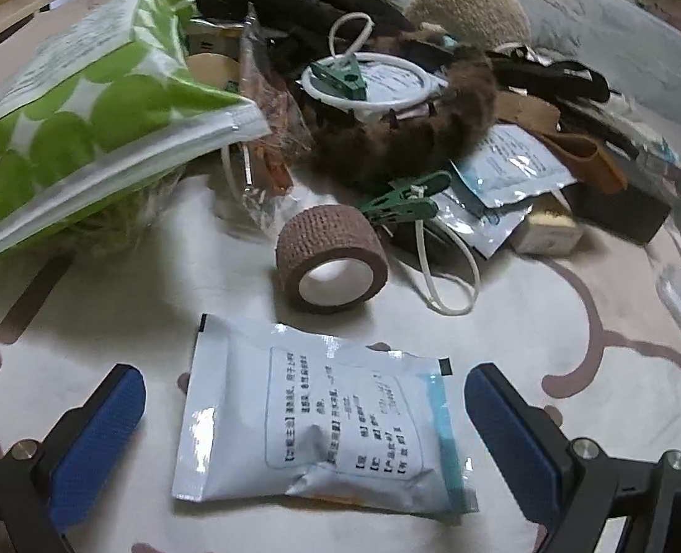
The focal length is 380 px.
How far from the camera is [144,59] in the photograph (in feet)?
0.29

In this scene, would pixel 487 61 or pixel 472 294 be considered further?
pixel 487 61

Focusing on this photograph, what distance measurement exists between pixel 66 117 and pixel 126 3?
0.07 meters

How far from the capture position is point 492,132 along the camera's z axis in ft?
0.71

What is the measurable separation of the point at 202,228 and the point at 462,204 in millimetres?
129

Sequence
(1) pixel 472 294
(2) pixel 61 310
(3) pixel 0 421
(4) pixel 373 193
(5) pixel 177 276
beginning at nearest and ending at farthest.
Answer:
1. (3) pixel 0 421
2. (2) pixel 61 310
3. (5) pixel 177 276
4. (1) pixel 472 294
5. (4) pixel 373 193

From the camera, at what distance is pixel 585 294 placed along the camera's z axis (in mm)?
196

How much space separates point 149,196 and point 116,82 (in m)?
0.07

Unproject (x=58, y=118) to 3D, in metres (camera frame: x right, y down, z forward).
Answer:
(-0.083, -0.047, 0.084)

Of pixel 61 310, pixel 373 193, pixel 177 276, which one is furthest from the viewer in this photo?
pixel 373 193

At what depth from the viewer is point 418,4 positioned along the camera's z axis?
13.07 inches

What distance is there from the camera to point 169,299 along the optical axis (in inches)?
5.48

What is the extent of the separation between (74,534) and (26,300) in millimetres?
92

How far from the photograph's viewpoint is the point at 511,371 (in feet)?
0.50

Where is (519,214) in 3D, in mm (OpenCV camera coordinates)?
(98, -32, 190)

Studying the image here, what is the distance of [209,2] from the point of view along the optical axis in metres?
0.20

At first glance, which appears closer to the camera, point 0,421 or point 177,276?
point 0,421

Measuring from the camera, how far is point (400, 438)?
0.369ft

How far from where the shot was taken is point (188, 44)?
0.20m

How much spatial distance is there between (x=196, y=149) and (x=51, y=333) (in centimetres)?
8.9

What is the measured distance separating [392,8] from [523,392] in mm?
306

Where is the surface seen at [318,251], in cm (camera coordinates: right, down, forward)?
(-0.8, -0.9, 13.3)

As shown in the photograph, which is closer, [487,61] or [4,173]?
[4,173]
